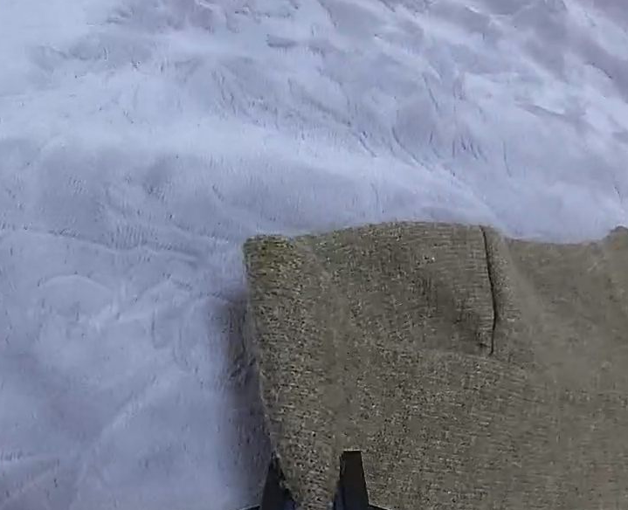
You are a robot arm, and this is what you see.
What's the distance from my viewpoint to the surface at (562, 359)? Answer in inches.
6.6 inches

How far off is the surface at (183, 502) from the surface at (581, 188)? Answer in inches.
8.4 inches

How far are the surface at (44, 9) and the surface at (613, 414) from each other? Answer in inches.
11.1 inches

